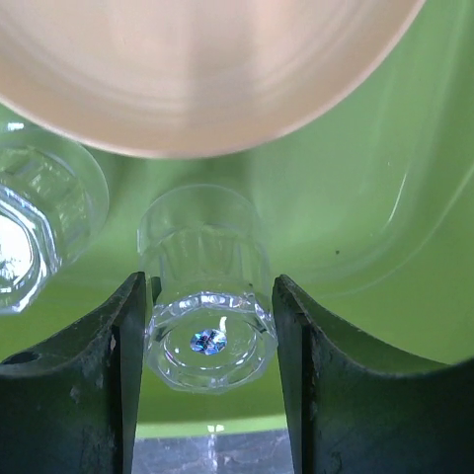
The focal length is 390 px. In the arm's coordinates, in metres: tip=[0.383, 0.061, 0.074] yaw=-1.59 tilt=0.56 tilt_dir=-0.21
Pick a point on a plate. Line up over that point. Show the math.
Plate: at (141, 78)
Where the gripper would land: (211, 284)
Gap right in the image: about -0.022 m
Gap up in the image: about 0.077 m
Image right, in the arm's axes = (cos(yaw), sin(yaw)) = (cos(-1.59), sin(-1.59)) = (-0.019, -1.000)
Image up, in the arm's axes = (-sin(yaw), cos(yaw)) = (1.000, -0.019)
Move = gap right * image right + gap up * image up = -0.022 * (-0.019, -1.000) + 0.077 * (1.000, -0.019) = (0.077, 0.021) m
Target = tip + move = (0.383, 0.061) + (0.077, 0.021) = (0.460, 0.082) m
Distance to move = sqrt(0.077^2 + 0.021^2) = 0.080 m
Lined up before the move (within 0.02 m)? 0.080 >= 0.02, so no
